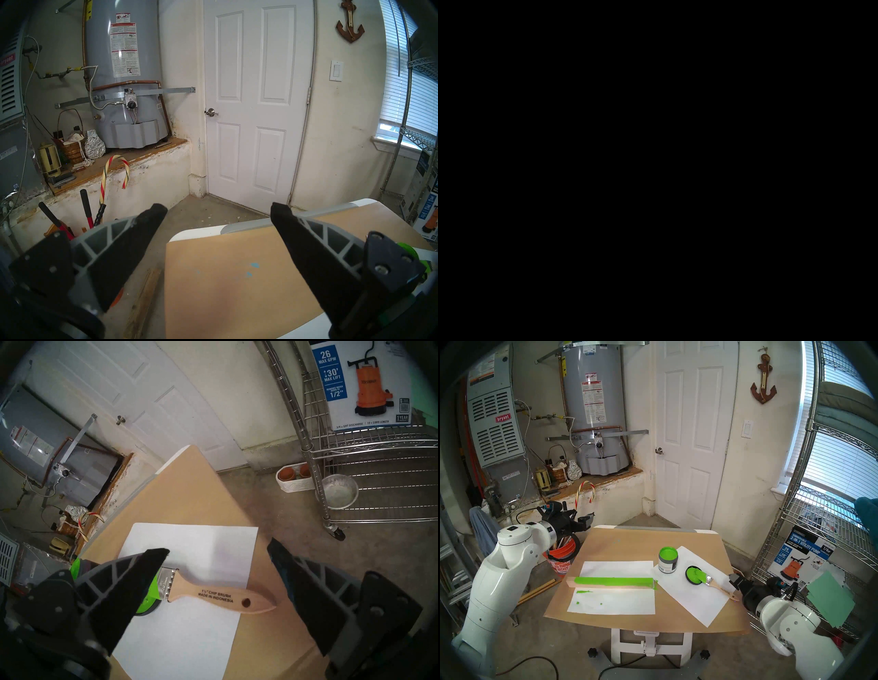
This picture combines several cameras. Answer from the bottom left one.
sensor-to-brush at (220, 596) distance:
15 centimetres
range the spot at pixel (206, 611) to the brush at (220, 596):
2 centimetres
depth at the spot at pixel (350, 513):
74 centimetres
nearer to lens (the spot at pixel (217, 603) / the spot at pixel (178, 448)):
the spot at pixel (217, 603)
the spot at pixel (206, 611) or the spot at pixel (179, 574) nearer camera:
the spot at pixel (206, 611)
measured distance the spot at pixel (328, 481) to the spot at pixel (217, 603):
79 centimetres
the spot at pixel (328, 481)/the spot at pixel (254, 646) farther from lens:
the spot at pixel (328, 481)
